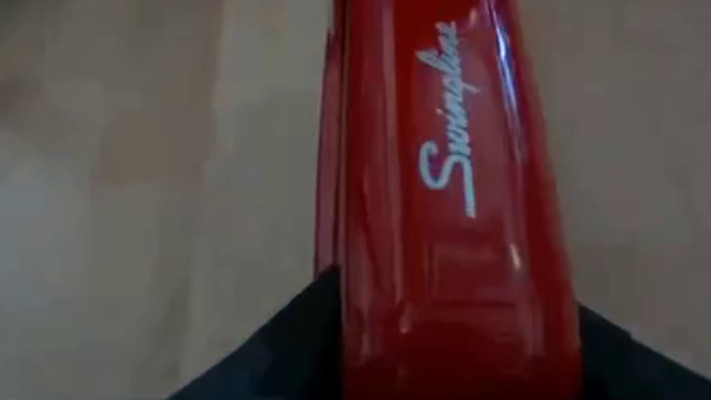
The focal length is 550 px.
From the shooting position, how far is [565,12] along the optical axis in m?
0.170

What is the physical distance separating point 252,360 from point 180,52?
183 millimetres

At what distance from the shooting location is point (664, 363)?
2.58 inches

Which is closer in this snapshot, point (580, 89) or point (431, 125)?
point (431, 125)

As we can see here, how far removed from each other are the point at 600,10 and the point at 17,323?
0.211 m

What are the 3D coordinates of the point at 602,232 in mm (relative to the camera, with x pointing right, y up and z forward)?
(62, -8, 134)

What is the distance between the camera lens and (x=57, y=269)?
0.185 metres

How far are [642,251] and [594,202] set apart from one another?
1.7 cm

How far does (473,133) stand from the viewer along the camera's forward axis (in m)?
0.071

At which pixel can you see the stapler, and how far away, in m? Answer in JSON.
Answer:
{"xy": [451, 162], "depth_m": 0.069}

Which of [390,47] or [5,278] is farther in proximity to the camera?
[5,278]

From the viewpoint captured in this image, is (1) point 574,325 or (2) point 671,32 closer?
(1) point 574,325

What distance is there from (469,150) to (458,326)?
0.023 m

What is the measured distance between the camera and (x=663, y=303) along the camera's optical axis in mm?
121

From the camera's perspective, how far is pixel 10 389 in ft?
0.548

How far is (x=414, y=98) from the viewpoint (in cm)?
7.3

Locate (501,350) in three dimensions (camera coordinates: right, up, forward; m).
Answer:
(0.016, -0.017, 0.060)

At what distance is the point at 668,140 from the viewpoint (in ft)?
0.456
